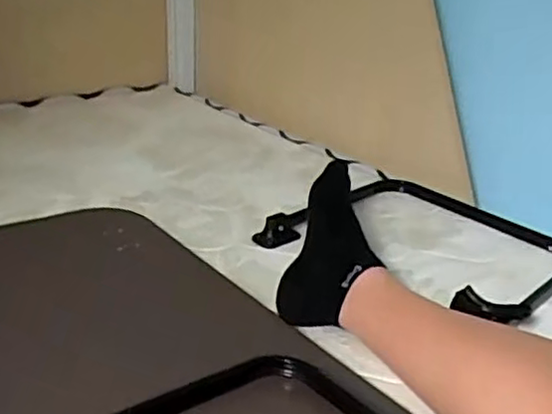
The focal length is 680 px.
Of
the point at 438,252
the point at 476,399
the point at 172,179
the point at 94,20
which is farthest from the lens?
the point at 94,20

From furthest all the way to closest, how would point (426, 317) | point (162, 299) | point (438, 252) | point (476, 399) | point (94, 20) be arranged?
point (94, 20), point (438, 252), point (162, 299), point (426, 317), point (476, 399)

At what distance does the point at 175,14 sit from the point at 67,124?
0.414 metres

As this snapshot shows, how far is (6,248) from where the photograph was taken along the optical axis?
0.766 meters

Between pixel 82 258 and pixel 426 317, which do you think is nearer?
pixel 426 317

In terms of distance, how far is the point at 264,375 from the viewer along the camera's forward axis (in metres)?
0.569

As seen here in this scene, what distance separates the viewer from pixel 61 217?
85.1 centimetres

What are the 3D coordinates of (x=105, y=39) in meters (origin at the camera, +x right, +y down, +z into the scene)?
(-0.386, -0.382, 1.588)

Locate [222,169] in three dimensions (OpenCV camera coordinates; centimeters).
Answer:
(-8.2, -5.7, 105.8)

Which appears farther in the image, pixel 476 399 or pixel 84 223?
pixel 84 223

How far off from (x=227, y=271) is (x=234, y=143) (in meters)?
0.432

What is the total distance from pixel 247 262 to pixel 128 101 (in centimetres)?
63.5

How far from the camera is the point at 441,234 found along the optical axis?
2.779ft

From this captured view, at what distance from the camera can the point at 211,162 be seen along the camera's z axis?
107.8 centimetres

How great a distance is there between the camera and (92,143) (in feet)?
3.761

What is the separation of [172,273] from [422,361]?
30.4cm

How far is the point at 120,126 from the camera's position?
4.017 ft

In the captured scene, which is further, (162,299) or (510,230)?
(510,230)

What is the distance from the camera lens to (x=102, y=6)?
1.535 meters

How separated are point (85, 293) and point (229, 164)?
0.406 meters

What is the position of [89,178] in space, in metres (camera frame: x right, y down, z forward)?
(-0.263, -0.040, 0.982)

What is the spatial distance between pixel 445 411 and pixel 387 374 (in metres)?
0.082

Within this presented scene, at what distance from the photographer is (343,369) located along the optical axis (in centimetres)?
60.8
